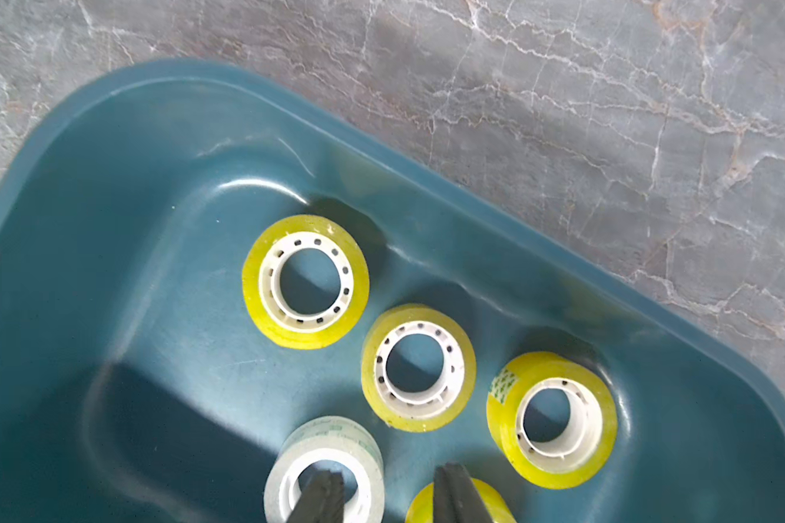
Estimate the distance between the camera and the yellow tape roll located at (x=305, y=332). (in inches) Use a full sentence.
The depth of the yellow tape roll located at (x=305, y=332) is 5.8 inches.

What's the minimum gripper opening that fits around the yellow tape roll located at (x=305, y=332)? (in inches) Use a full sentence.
In reality, the yellow tape roll located at (x=305, y=332) is 1.9 inches wide.

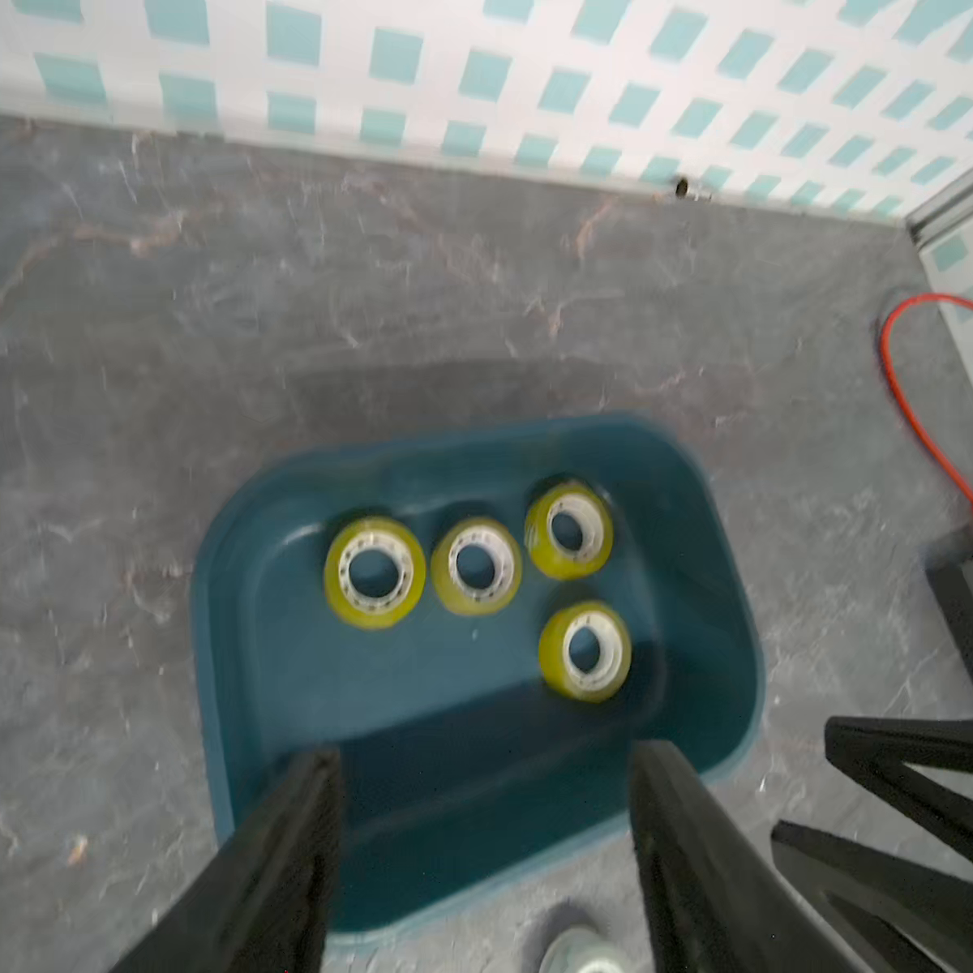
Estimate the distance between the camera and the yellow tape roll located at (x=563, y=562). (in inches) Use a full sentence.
The depth of the yellow tape roll located at (x=563, y=562) is 11.9 inches.

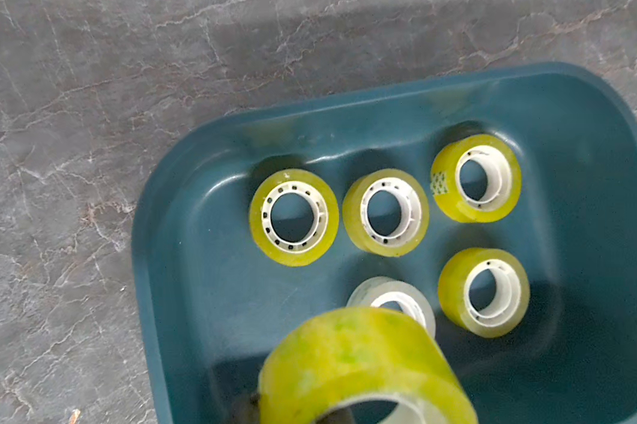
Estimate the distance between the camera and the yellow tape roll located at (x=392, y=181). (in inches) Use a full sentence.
The depth of the yellow tape roll located at (x=392, y=181) is 9.0 inches.

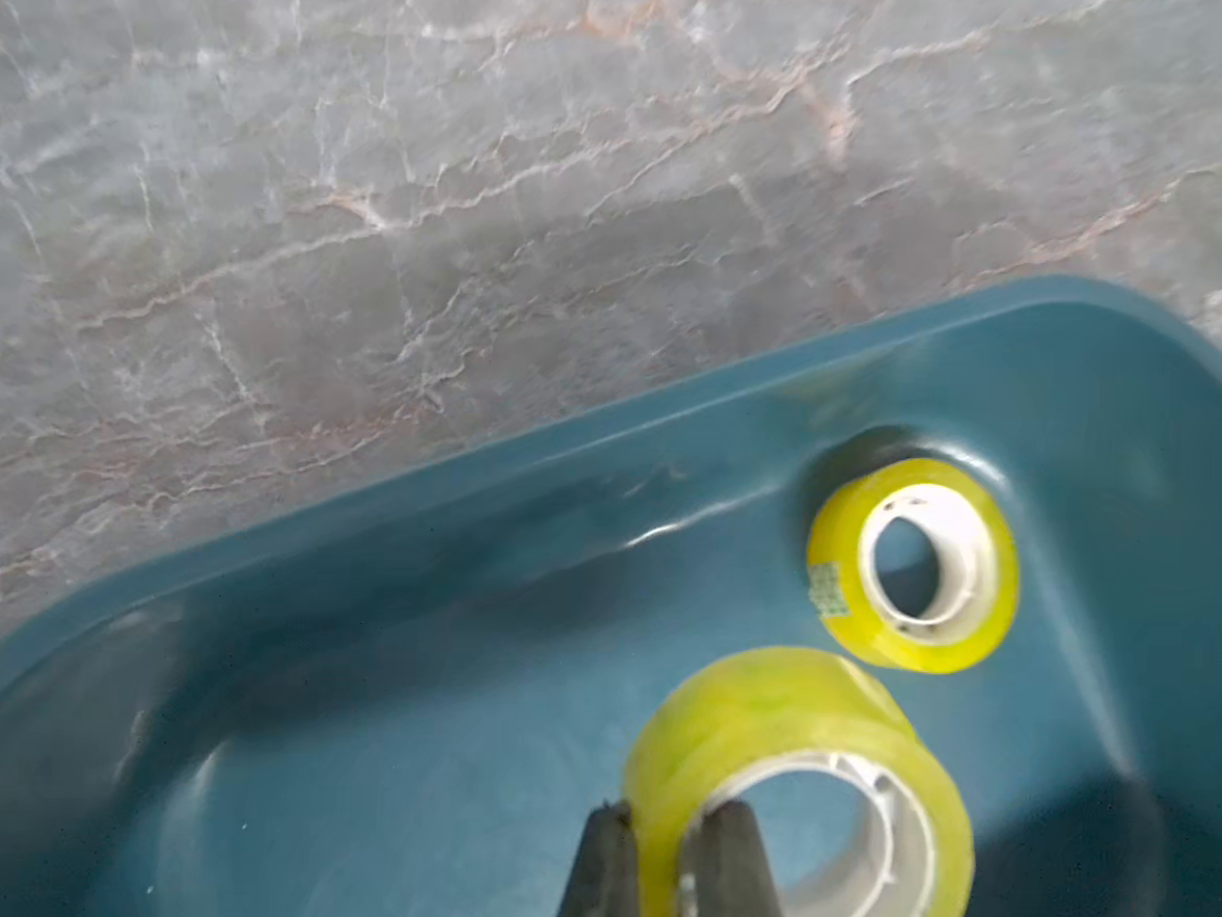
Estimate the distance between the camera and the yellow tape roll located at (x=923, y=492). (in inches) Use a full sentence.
The depth of the yellow tape roll located at (x=923, y=492) is 6.9 inches.

